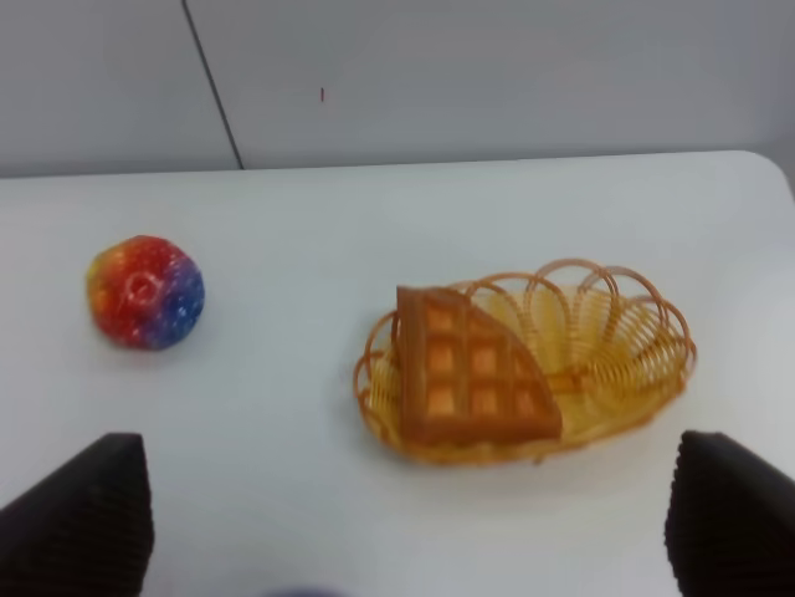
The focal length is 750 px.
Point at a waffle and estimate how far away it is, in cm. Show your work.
Pixel: (467, 370)
Endpoints: (471, 300), (481, 441)
Size in the image = √((481 − 471)² + (441 − 300)²) = 141 px
Actual size ≈ 7.2 cm
Distance = focal length × actual size ÷ size in the image = 750 × 7.2 ÷ 141 = 38.3 cm
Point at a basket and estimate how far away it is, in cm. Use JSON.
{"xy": [609, 337], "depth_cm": 43.6}
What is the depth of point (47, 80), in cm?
52.3
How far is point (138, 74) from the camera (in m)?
0.518
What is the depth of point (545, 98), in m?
0.528
